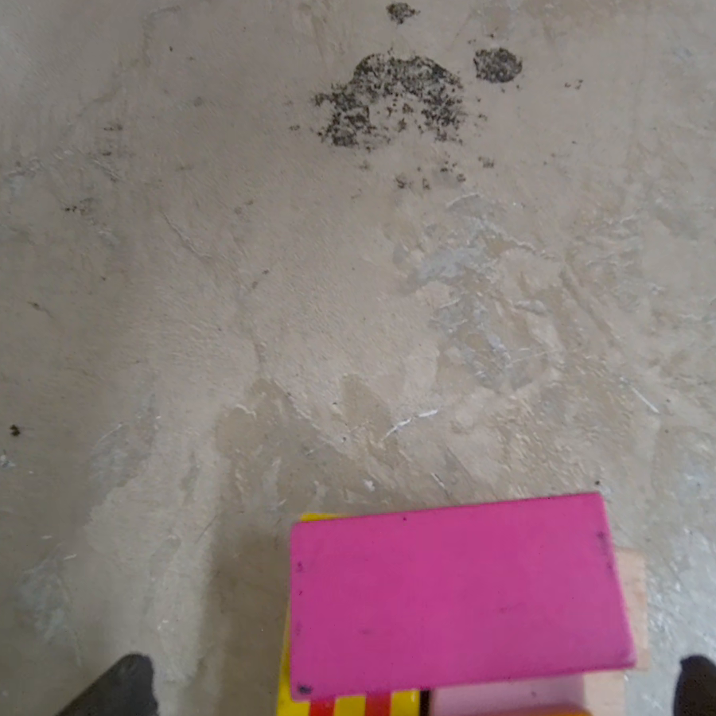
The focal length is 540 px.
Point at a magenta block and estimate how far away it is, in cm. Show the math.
Location: (472, 593)
Edge pixels: (291, 613), (618, 580)
Size in the image = sqrt((618 - 291)^2 + (613 - 580)^2) = 329 px
Real size: about 6.0 cm
Distance from the camera = focal length * real size / size in the image = 540 * 6.0 / 329 = 9.8 cm
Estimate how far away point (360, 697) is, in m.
0.103
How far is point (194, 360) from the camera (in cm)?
16.6
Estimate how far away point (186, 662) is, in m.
0.135
